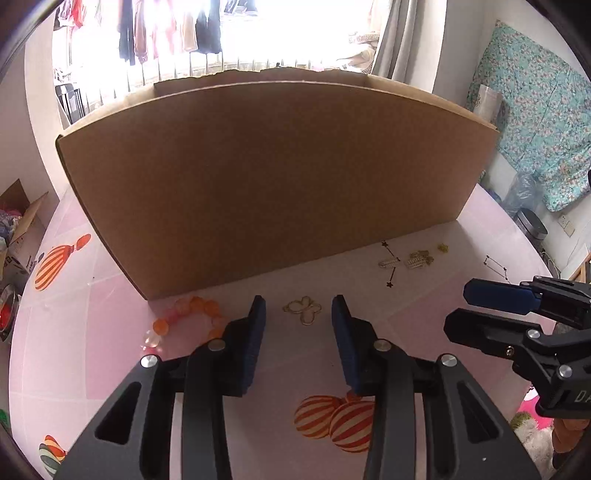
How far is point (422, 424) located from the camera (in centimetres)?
8.3

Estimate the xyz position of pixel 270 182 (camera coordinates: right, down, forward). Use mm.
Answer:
(-11, -29, 97)

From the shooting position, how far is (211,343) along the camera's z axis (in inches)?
3.03

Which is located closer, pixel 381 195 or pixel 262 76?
pixel 381 195

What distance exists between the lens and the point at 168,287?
0.124 meters

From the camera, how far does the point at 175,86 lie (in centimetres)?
19.0

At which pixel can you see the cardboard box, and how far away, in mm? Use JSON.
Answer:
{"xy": [276, 165], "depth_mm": 92}

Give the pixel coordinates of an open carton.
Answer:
[21, 221]

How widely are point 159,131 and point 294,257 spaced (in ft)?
0.358

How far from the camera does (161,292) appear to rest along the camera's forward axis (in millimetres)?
126

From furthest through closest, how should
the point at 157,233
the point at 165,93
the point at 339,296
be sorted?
the point at 165,93
the point at 339,296
the point at 157,233

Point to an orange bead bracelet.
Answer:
(184, 313)

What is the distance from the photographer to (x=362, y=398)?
0.098 meters

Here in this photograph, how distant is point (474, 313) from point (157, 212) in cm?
15.4

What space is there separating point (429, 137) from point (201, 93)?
120 millimetres

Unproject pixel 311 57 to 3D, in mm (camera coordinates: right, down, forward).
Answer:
(135, -1712, 1508)

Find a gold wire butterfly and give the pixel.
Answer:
[303,310]

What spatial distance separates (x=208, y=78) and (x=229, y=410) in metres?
0.312

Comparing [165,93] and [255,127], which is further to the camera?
[165,93]

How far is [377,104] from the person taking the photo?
0.268 feet

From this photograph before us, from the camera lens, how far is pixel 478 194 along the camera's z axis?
0.264m
